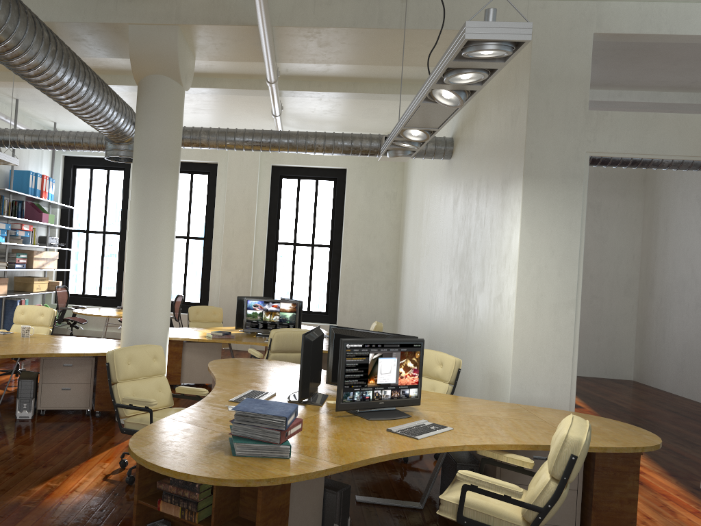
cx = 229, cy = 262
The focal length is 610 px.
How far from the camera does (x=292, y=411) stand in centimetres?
338

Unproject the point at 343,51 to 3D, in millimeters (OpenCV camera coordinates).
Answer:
(1234, -2285, 6567)

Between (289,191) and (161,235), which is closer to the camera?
(161,235)

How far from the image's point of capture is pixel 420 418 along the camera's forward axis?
14.4ft

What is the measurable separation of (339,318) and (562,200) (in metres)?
7.29

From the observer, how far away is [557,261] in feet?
18.6

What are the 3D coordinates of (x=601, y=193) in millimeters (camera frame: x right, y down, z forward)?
(7453, -1391, 12158)

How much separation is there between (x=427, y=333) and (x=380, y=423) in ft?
18.4

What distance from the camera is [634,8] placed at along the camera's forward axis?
5.62 m

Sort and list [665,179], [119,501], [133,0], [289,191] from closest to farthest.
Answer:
[119,501]
[133,0]
[665,179]
[289,191]

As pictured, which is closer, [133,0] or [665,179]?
[133,0]

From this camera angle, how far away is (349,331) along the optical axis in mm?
5107

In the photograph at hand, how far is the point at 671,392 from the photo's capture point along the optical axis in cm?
1081

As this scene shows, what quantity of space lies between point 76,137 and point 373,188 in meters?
6.19

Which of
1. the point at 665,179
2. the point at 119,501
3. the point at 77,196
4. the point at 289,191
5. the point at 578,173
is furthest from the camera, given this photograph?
the point at 289,191

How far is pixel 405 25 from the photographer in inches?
226

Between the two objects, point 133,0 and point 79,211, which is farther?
point 79,211

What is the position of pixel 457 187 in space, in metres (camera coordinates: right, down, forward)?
(3.06, -1.01, 8.13)

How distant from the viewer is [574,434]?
3.17 meters

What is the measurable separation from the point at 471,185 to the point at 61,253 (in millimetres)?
9147

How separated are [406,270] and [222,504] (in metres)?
9.10

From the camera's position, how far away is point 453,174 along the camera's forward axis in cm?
839

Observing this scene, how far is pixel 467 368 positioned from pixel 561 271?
1.89 m
